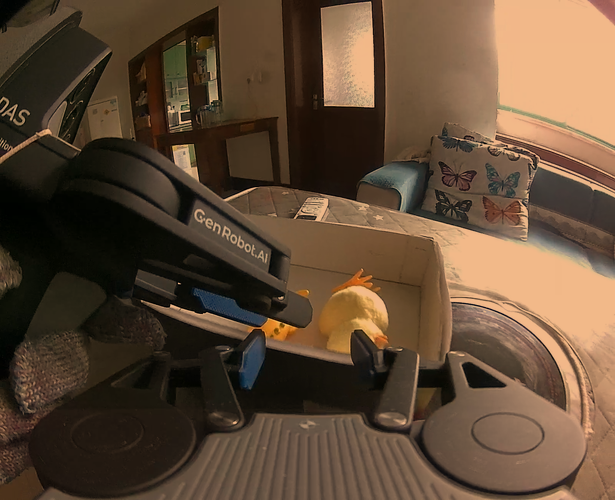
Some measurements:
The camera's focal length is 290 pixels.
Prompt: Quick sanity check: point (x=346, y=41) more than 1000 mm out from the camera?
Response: yes

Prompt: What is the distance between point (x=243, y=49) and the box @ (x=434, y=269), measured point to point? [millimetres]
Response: It's about 2749 mm.

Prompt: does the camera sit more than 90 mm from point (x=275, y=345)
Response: yes

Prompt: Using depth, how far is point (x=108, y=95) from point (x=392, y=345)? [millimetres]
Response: It's about 4571 mm.

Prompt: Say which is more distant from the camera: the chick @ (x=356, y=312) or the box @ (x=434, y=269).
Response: The box is deeper.

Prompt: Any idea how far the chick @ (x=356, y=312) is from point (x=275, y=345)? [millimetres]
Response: Straight line: 79 mm.

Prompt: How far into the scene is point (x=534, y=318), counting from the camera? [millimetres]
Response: Estimated at 280 mm.

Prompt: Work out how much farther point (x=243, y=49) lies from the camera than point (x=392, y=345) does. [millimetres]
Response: Point (x=243, y=49) sits 1766 mm further back.

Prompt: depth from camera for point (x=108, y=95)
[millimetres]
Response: Roughly 2781 mm.

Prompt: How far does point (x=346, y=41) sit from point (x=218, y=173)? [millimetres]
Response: About 1829 mm.

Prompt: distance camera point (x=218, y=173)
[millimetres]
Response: Somewhere near 2791 mm.

